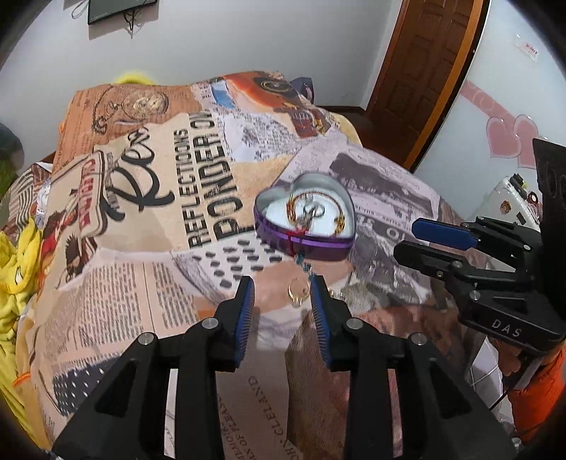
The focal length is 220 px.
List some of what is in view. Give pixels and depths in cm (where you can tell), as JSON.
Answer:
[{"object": "gold hoop", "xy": [296, 291]}, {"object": "soft bedspread", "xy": [148, 219], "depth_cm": 20.5}, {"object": "beaded strand", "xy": [303, 263]}, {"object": "brown wooden door", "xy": [424, 71], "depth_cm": 115.3}, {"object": "purple heart-shaped tin", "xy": [305, 221], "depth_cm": 20.7}]

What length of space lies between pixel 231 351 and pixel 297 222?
0.490 ft

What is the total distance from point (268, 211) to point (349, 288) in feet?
0.354

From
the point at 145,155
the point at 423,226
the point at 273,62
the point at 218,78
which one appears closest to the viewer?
the point at 423,226

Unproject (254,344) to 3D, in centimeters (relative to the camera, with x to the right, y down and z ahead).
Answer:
(-2.0, 8.1, 13.6)

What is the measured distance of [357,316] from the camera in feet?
0.563

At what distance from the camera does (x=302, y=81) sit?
122.0cm

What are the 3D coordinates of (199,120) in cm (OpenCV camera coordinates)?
(-14.2, -18.2, 31.5)

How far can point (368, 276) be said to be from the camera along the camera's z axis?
0.653 ft

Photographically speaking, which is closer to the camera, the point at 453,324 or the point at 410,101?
the point at 453,324

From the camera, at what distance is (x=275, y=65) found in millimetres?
1226

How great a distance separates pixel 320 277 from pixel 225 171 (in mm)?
205

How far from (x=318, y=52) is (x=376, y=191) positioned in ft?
5.346

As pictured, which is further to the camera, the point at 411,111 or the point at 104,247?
the point at 411,111

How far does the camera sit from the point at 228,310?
0.294 feet

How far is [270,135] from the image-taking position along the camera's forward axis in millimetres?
346

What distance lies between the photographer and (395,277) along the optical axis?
198 mm

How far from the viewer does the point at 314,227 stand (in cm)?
20.4
